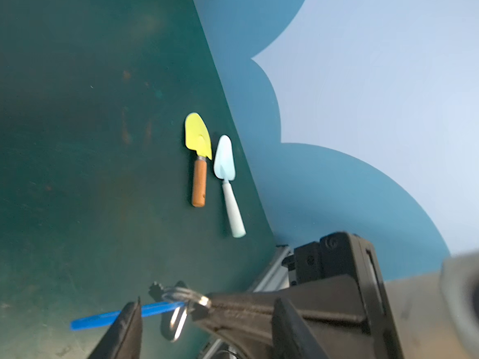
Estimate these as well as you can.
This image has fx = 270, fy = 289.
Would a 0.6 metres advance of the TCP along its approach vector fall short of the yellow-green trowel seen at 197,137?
No
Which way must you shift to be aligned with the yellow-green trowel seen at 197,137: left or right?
Going by the photo, left.
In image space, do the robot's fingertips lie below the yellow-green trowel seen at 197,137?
Yes.
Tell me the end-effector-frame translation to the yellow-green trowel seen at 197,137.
You'd move 0.012 metres left, 0.129 metres down and 0.430 metres forward.
